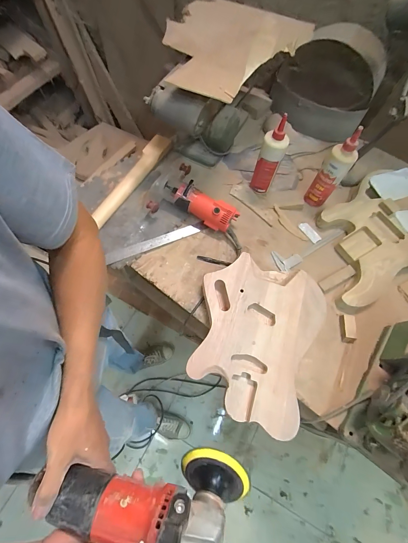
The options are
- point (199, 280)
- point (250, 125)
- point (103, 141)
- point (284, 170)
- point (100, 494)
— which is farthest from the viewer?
point (103, 141)

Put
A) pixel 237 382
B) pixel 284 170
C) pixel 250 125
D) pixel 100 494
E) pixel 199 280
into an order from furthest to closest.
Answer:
pixel 250 125 > pixel 284 170 > pixel 199 280 > pixel 237 382 > pixel 100 494

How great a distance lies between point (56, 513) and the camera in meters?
0.294

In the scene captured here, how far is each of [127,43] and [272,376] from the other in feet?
4.752

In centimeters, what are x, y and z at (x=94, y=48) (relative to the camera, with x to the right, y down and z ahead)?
(-50.6, -103.3, 115.0)

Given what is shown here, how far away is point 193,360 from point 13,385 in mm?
328

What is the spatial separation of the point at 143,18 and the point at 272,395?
1404 millimetres

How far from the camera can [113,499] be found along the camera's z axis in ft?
0.959

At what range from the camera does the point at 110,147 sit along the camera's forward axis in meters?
1.497

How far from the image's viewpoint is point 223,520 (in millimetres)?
281

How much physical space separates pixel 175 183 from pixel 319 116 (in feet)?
1.816

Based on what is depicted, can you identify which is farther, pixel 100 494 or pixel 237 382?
pixel 237 382

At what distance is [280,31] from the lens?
0.666 metres

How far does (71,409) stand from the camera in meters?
0.330

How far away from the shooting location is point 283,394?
0.526 m

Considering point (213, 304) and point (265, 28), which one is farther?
point (265, 28)

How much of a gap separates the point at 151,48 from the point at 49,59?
22.31 inches

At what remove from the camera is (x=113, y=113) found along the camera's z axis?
1.382 meters

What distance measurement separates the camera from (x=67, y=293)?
1.098ft

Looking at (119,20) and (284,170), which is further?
(119,20)

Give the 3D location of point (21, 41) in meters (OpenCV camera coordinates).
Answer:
(-0.781, -0.987, 1.064)

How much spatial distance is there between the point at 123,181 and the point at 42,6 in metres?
0.994

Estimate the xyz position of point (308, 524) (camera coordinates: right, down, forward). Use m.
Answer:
(0.422, 1.023, 1.001)
